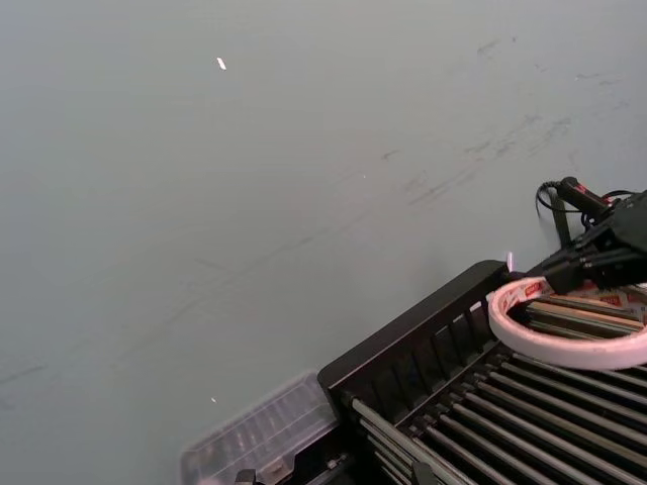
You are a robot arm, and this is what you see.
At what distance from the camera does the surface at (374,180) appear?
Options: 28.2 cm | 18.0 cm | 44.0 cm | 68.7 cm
44.0 cm

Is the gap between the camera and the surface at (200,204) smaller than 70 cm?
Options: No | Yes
Yes

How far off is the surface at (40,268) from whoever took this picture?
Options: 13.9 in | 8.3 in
13.9 in

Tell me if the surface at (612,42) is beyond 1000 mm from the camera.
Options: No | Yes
No

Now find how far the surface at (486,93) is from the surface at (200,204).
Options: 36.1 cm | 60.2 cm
36.1 cm

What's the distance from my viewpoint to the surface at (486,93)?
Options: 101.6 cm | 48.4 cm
48.4 cm

